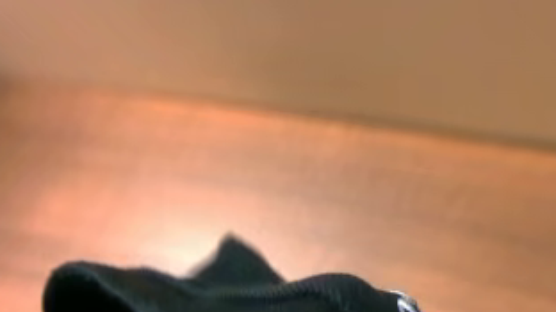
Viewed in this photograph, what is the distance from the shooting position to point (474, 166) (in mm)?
516

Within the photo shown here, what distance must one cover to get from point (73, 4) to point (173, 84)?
0.421ft

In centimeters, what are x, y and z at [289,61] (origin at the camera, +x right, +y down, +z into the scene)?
(1.3, -8.7, 55.1)

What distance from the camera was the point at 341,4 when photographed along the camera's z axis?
1.473 feet

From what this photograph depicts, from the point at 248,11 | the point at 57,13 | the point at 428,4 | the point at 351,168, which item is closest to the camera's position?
the point at 428,4

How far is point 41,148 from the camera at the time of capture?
0.774 meters

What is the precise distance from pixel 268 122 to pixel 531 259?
321 millimetres

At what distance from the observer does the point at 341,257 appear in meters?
0.521

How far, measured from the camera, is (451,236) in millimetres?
488

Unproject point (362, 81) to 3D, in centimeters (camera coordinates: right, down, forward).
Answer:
(7.8, -6.7, 52.5)

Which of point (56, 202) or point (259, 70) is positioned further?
point (56, 202)

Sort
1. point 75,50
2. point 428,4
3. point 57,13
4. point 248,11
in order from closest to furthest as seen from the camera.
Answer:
1. point 428,4
2. point 248,11
3. point 57,13
4. point 75,50

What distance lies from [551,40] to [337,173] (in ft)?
0.829

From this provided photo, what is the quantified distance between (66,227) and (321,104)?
31.6cm

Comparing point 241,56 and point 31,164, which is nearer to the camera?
point 241,56

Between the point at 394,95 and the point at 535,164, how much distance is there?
14.2cm

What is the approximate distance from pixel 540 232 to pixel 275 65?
0.946 ft

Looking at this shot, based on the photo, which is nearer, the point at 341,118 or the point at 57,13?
the point at 341,118

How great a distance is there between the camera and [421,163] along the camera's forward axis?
1.777ft

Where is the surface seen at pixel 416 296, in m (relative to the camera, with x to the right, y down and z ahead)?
(0.117, 0.119, 0.470)

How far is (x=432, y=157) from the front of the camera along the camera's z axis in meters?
0.541

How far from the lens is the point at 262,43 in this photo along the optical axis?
1.784 feet

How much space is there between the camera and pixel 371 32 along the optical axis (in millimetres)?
462
